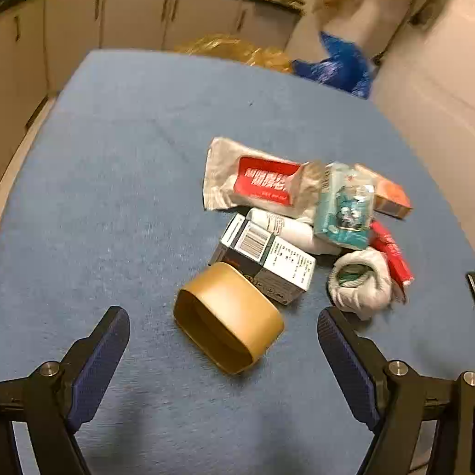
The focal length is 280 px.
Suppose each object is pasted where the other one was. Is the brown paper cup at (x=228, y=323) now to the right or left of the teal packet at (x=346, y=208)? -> Right
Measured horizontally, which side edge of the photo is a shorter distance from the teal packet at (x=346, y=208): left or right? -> Right
